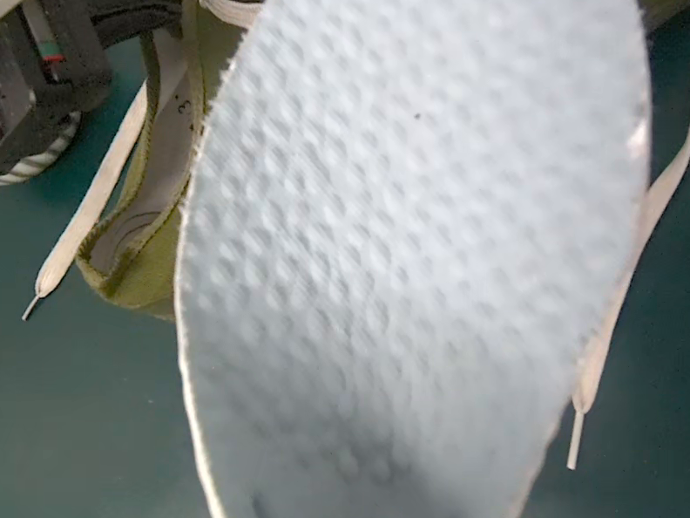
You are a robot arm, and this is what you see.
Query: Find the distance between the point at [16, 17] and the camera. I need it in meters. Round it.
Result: About 0.20 m from the camera.
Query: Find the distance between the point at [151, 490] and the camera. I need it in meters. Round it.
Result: About 0.30 m from the camera.
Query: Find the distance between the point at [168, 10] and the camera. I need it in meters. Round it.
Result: About 0.24 m from the camera.
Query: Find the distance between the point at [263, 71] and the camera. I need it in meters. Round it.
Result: About 0.08 m from the camera.
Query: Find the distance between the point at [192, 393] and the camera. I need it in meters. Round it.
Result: About 0.08 m from the camera.
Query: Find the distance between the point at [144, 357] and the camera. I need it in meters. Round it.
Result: About 0.32 m from the camera.
